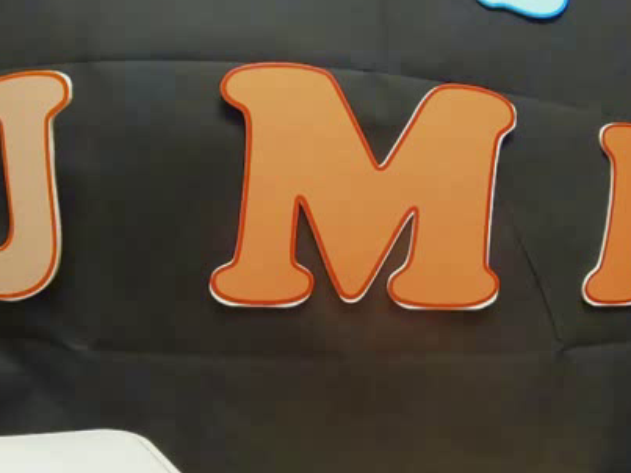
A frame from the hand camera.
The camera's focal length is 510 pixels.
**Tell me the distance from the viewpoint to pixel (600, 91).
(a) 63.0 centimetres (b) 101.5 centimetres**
a

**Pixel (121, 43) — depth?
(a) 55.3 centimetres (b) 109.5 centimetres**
a

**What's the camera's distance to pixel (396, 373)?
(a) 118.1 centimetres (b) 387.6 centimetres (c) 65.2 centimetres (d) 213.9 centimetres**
c

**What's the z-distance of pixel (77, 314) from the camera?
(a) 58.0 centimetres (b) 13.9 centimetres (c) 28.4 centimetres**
a

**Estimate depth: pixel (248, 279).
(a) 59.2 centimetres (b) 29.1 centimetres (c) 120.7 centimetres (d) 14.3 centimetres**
a

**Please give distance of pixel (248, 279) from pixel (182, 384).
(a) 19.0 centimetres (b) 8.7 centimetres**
a

